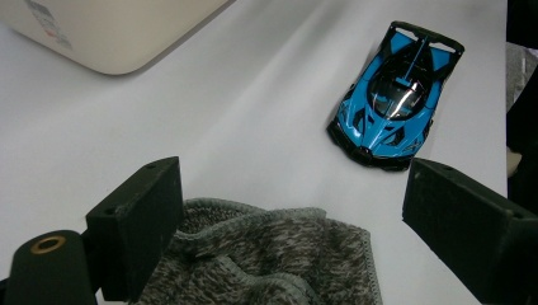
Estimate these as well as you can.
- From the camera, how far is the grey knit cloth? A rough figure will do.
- about 15 centimetres
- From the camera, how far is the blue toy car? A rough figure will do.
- about 20 centimetres
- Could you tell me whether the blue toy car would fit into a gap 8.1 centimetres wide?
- yep
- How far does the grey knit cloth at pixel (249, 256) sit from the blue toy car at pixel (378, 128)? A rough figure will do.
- about 13 centimetres
